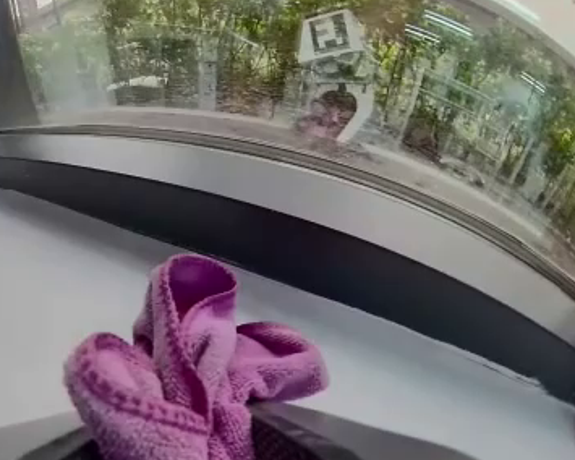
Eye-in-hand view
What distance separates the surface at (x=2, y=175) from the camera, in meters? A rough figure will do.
0.17 meters
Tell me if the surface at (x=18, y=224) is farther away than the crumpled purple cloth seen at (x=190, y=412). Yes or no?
yes
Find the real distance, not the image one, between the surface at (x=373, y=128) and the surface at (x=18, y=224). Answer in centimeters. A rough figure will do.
33 centimeters
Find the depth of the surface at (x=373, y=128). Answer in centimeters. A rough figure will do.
19 centimeters
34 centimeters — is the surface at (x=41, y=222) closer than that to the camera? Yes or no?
yes
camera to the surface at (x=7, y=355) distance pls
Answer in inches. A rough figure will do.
3 inches
